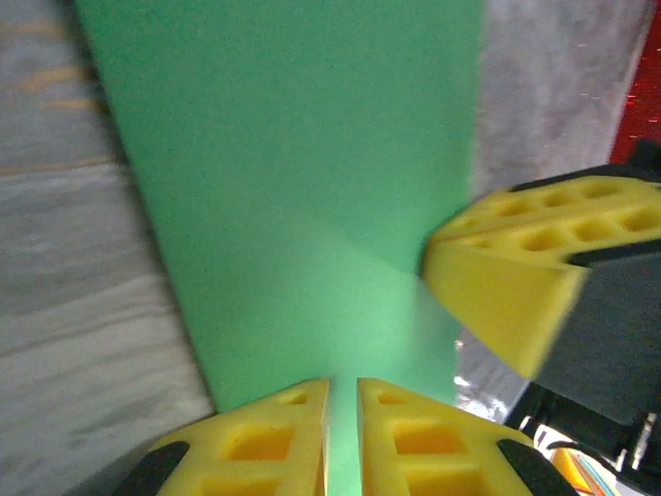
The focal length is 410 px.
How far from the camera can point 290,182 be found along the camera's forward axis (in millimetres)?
73

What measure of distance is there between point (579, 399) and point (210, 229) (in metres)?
0.104

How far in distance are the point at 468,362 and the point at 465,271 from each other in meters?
0.095

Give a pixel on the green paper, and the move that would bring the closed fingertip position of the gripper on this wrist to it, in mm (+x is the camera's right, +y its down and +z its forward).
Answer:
[300, 176], offset (-8, -48, -19)

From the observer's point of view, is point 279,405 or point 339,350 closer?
point 279,405

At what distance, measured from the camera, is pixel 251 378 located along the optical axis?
0.261 feet

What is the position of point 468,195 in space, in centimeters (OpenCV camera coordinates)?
(4.3, -1.7, 13.1)

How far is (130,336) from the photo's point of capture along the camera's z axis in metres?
0.059

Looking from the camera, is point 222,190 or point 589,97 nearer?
point 222,190

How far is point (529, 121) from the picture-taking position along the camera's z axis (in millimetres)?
154

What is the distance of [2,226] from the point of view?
4.4 centimetres

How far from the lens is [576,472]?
66.6cm

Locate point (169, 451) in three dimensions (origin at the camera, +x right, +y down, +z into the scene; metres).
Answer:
(-0.025, 0.031, 0.062)

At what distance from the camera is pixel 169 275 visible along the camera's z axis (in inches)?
2.39

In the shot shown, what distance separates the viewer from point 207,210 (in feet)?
0.204

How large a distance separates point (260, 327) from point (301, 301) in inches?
0.41

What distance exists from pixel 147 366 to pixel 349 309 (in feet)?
0.159

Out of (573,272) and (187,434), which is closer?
(187,434)
